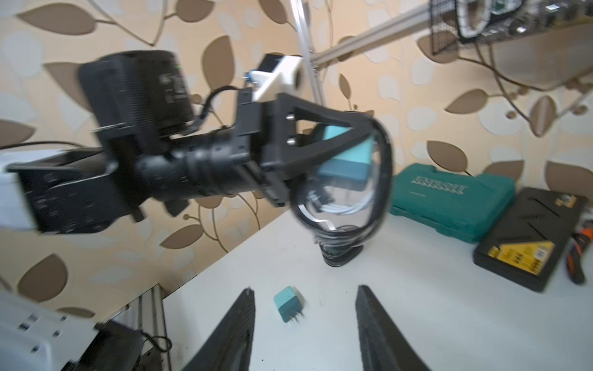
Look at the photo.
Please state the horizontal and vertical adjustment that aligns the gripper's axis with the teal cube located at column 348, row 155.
3.7 cm to the right, 3.1 cm up
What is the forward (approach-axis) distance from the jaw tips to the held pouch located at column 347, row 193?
approx. 7.9 cm
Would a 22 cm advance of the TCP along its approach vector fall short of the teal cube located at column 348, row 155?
no
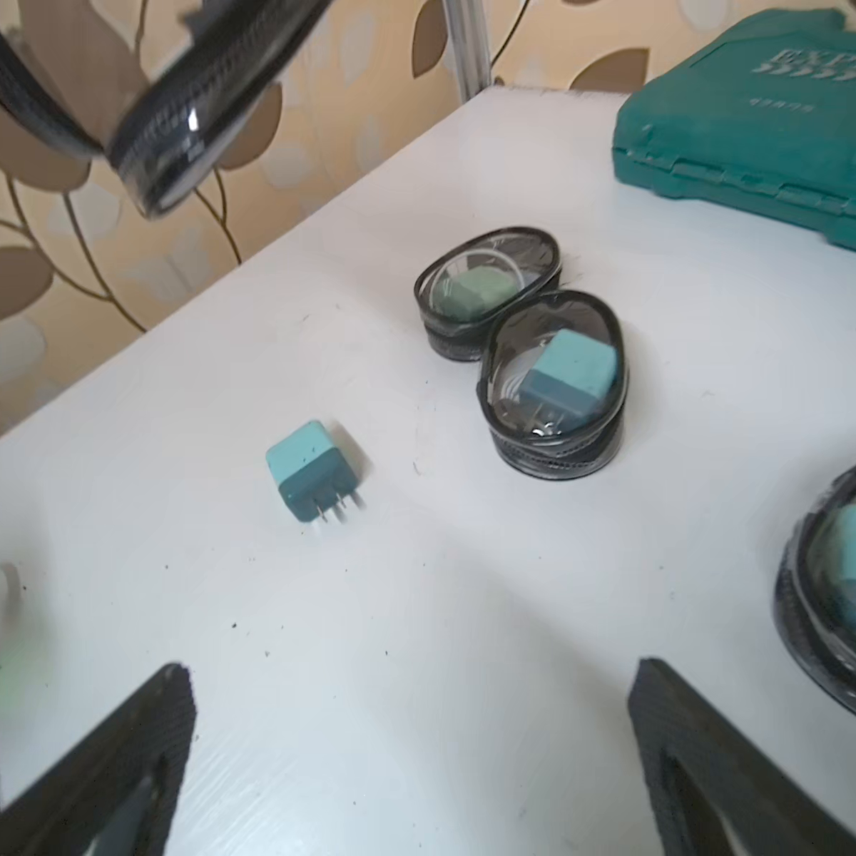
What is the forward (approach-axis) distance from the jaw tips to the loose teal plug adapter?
approx. 17.0 cm
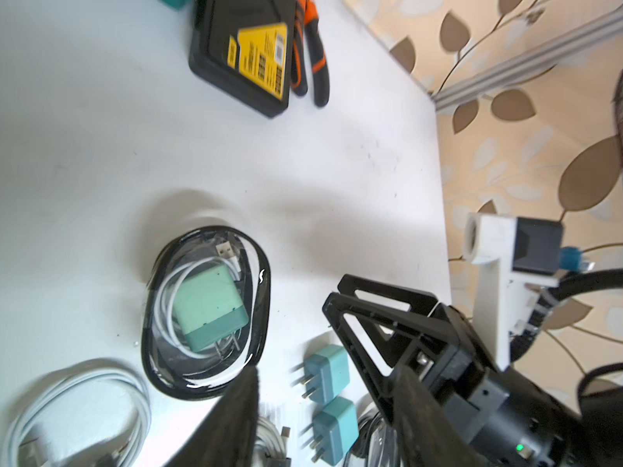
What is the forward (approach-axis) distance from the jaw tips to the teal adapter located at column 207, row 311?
approx. 7.5 cm
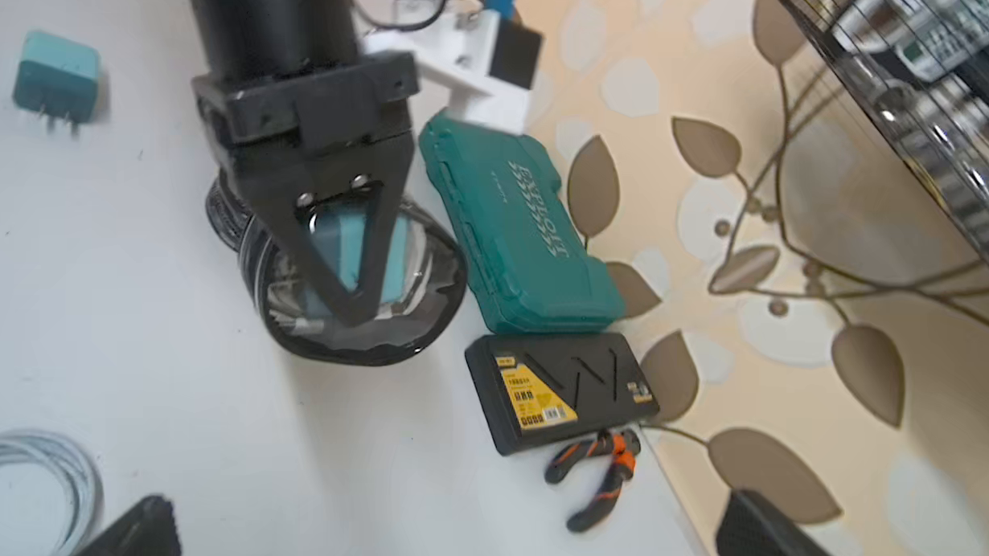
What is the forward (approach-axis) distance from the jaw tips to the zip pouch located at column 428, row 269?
approx. 19.9 cm
